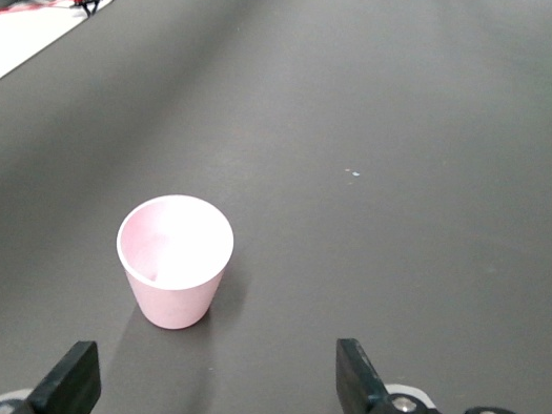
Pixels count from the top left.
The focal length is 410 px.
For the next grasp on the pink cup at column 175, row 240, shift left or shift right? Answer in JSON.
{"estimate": "left"}
